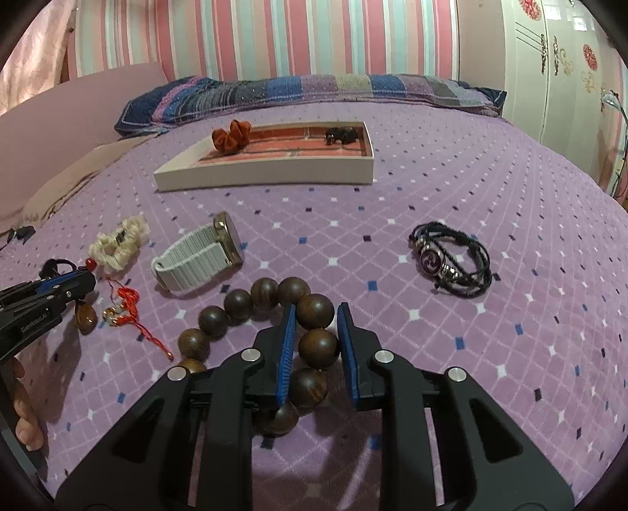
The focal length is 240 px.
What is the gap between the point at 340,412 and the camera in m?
0.099

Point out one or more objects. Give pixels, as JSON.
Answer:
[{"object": "wooden bead bracelet", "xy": [316, 311]}]

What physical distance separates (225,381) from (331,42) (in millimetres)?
1841

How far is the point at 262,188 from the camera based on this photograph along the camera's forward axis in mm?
290

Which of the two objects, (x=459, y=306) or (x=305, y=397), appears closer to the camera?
(x=305, y=397)

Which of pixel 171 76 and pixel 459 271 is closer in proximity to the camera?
pixel 459 271

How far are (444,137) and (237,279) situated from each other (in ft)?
1.821

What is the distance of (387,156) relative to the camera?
361 millimetres

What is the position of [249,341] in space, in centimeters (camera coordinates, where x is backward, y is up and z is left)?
(-13.4, -5.4, 3.8)

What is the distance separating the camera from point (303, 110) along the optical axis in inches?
30.13

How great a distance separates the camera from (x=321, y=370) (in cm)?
10.3

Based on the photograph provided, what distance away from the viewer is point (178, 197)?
0.298 m

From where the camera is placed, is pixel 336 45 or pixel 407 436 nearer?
pixel 407 436

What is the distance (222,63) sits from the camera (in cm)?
128.6

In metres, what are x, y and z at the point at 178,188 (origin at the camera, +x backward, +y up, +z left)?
(-0.318, 0.093, 0.204)

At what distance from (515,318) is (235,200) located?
29.6cm

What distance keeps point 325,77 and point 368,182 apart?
0.984 metres

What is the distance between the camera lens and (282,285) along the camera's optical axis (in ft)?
0.438
